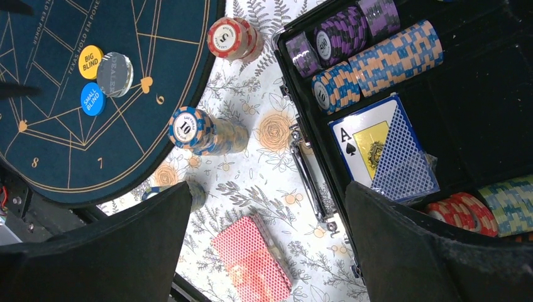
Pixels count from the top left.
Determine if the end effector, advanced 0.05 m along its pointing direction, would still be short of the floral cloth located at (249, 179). yes
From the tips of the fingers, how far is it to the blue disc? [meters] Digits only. 0.383
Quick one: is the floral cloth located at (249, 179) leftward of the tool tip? yes
